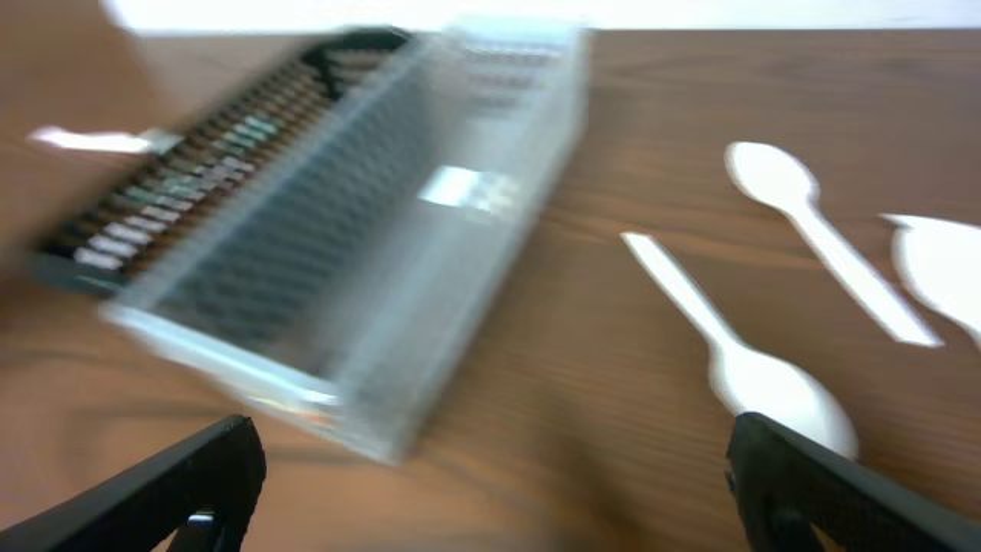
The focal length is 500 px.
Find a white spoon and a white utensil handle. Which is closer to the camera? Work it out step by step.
White spoon: at (771, 177), depth ~ 34.3 cm
White utensil handle: at (877, 298), depth ~ 26.6 cm
Comparison: 26.6 < 34.3
Answer: white utensil handle
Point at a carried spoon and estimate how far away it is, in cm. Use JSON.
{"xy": [935, 244], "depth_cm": 28.3}
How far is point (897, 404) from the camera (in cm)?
22.6
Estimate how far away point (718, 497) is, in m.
0.211
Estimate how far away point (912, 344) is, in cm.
24.5
